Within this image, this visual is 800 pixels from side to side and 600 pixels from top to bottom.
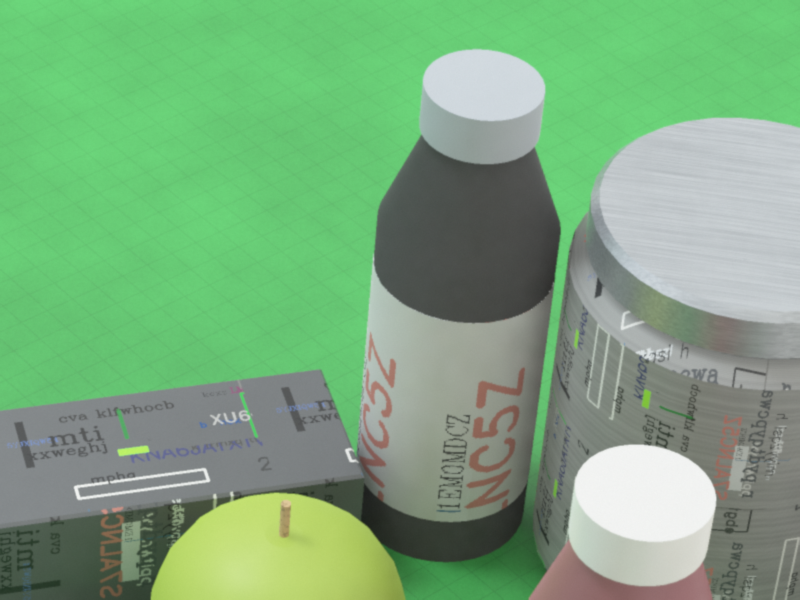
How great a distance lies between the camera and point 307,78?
0.994m

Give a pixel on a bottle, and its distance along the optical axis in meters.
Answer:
(459, 316), 0.772 meters

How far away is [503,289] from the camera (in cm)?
76.8

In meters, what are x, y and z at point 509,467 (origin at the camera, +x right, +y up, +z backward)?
(0.029, -0.044, -0.812)

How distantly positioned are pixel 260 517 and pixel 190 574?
22mm

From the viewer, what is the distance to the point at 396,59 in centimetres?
100.6

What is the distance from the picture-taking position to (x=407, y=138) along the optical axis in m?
0.973

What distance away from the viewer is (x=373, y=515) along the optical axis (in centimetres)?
82.7

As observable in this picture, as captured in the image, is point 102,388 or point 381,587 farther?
point 102,388

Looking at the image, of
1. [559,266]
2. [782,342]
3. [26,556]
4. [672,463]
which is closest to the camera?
[672,463]

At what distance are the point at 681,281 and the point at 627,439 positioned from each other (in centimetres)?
4.8

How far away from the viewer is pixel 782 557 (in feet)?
2.554

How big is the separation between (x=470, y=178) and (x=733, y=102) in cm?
26.3

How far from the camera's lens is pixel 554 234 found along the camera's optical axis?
0.776m

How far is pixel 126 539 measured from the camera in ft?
2.589

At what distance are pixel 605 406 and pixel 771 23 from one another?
30.7cm

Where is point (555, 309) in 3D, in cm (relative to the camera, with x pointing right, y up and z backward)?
(4.6, -0.3, -91.2)

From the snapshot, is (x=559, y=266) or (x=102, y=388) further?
(x=559, y=266)
